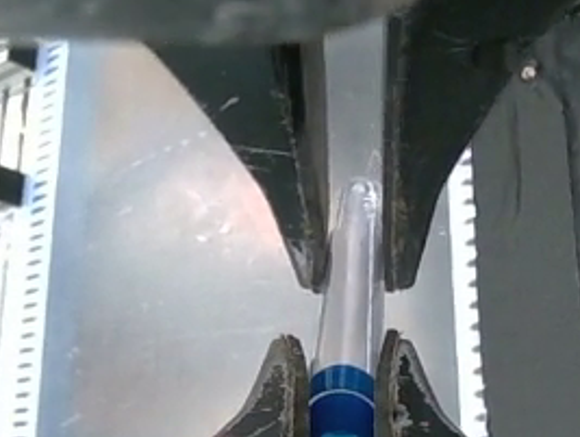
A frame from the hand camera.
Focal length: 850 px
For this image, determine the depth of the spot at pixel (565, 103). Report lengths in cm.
41.5 centimetres from the camera.

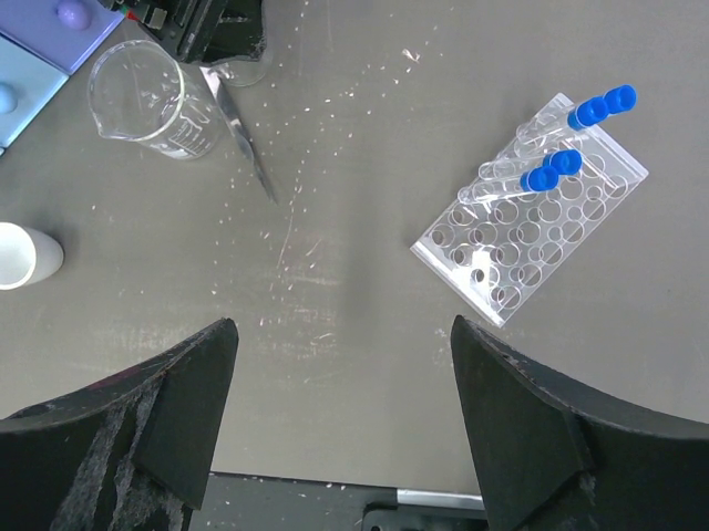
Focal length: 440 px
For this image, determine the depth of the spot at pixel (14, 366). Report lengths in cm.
32.9 centimetres from the camera.

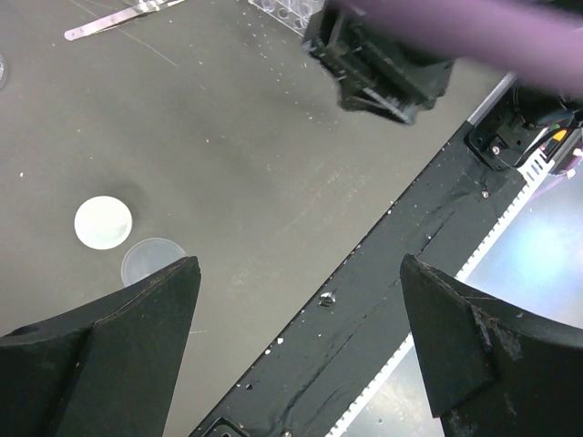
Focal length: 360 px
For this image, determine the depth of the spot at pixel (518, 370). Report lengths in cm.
6.8 centimetres from the camera.

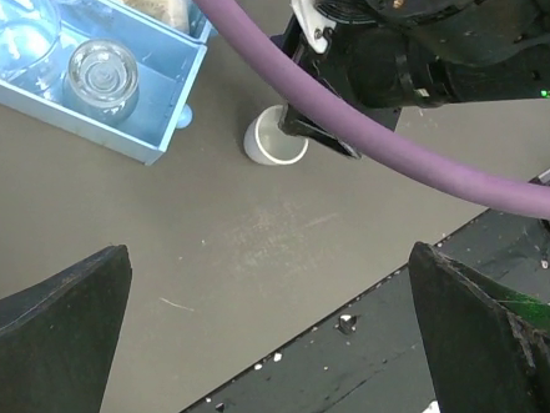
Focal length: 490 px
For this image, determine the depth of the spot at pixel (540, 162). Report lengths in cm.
52.2 centimetres from the camera.

